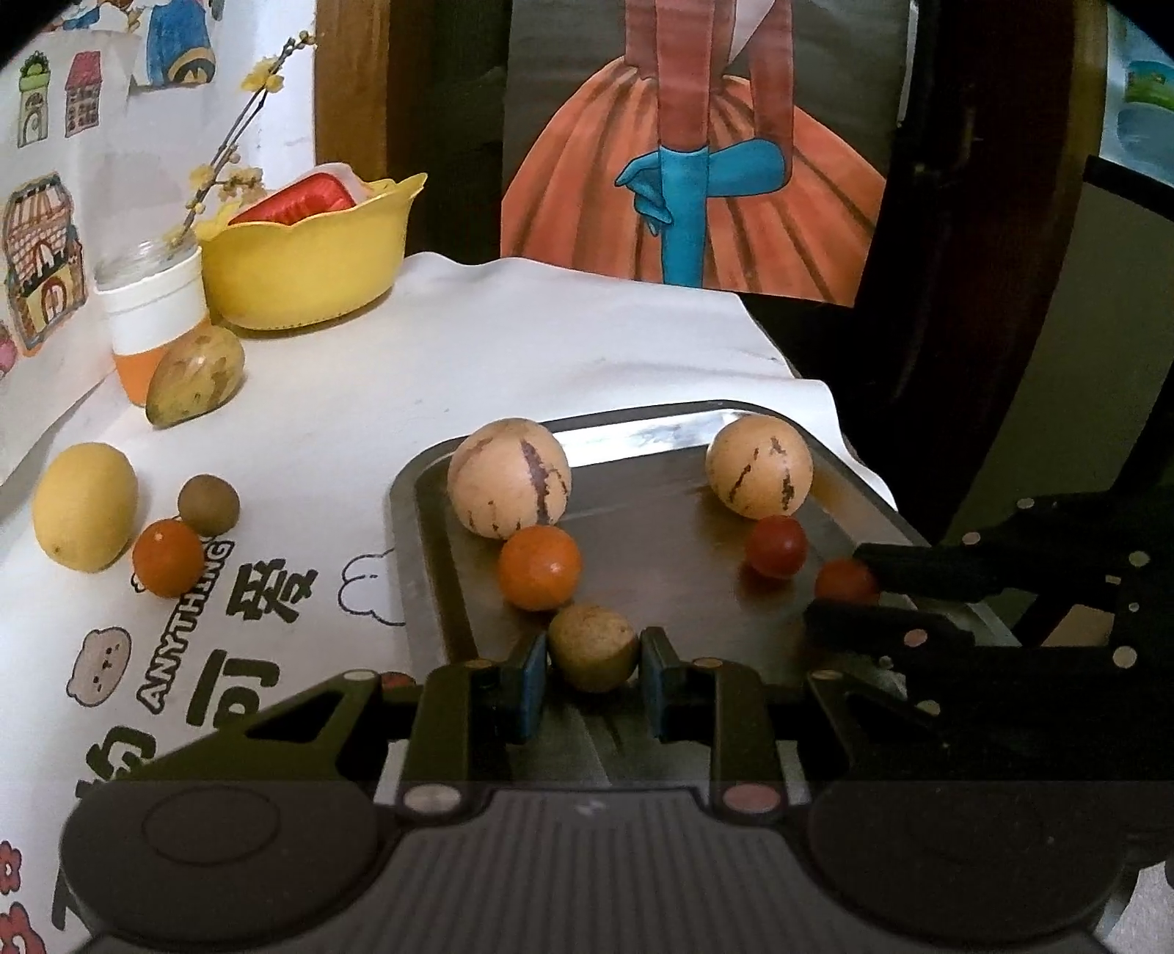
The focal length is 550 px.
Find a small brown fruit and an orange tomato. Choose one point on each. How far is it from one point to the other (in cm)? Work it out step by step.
Small brown fruit: pixel (593, 647), depth ~ 15.0 cm
Orange tomato: pixel (539, 566), depth ~ 17.5 cm
Offset in the image plane ~ 2.7 cm
Depth offset = 17.5 - 15.0 = 2.5 cm
Total distance = sqrt(offset in the image plane**2 + depth offset**2) = sqrt(2.7**2 + 2.5**2) = 3.7 cm
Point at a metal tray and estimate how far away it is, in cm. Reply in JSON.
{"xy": [425, 558], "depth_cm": 18.9}
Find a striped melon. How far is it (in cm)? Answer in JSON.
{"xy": [509, 488], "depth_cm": 19.0}
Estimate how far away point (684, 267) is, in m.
0.756
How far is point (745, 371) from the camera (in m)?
0.359
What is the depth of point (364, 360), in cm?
33.2
